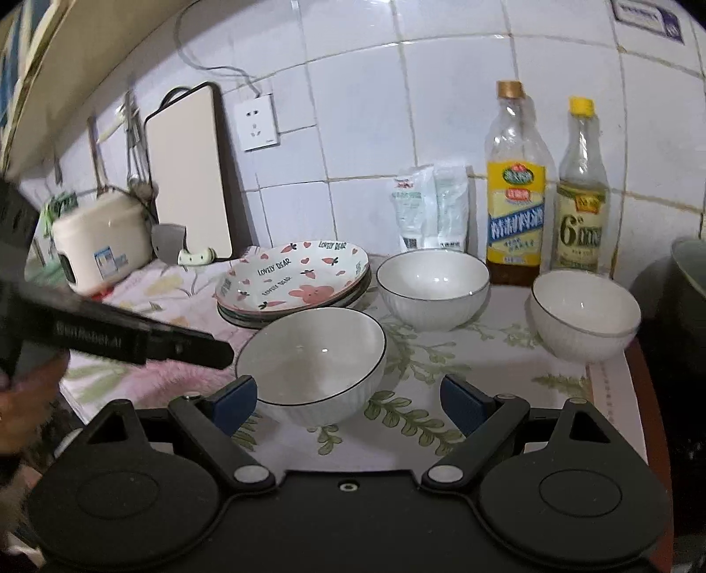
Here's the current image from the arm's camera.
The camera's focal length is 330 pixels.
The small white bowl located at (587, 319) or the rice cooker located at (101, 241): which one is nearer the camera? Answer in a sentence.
Looking at the small white bowl located at (587, 319) and the rice cooker located at (101, 241), what sits nearer the lens is the small white bowl.
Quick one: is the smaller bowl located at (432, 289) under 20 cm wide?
yes
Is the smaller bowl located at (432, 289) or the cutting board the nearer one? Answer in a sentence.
The smaller bowl located at (432, 289) and the cutting board differ in depth, and the closer of them is the smaller bowl.
